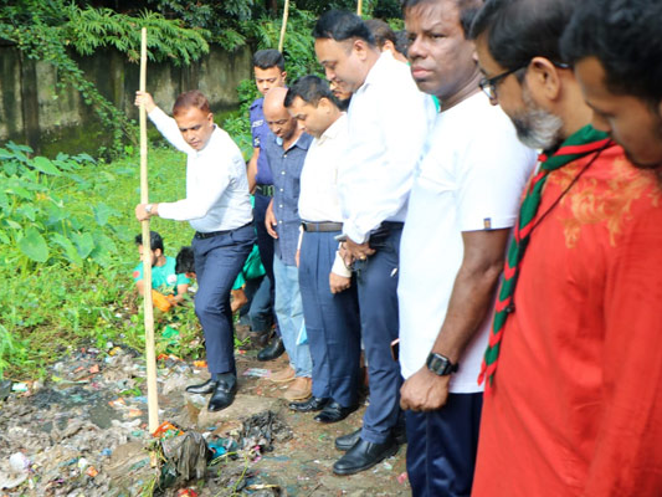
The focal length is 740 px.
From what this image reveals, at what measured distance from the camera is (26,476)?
351 cm

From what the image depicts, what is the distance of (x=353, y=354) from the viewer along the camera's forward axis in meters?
3.84

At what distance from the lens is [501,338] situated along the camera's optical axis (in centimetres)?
166

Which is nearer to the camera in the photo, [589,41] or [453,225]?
[589,41]

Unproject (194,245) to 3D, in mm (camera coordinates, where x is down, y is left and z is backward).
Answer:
(-19, 816, -4419)

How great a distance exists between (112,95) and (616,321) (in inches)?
373

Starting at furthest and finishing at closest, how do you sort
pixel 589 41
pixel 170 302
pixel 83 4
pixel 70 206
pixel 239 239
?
1. pixel 83 4
2. pixel 70 206
3. pixel 170 302
4. pixel 239 239
5. pixel 589 41

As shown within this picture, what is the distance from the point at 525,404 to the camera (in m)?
1.54

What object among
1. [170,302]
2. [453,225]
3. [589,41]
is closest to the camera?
[589,41]

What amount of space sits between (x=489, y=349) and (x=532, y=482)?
30 centimetres

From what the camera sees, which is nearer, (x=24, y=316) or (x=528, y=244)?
(x=528, y=244)

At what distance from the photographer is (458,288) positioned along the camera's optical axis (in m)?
1.98

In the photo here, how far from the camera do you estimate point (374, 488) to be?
3.25 meters

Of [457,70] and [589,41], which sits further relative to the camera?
[457,70]

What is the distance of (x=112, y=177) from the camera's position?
26.1 feet

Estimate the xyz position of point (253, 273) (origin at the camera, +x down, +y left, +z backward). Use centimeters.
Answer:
(18, 53, -511)

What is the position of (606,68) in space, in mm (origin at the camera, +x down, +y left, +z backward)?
(-262, -402, -1107)

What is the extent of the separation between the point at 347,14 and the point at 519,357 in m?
2.30

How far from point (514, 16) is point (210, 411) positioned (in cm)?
305

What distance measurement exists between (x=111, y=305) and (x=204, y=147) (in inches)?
65.9

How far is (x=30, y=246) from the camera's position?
5.25 metres

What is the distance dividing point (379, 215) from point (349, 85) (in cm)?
74

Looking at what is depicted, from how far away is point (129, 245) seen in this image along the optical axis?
623cm
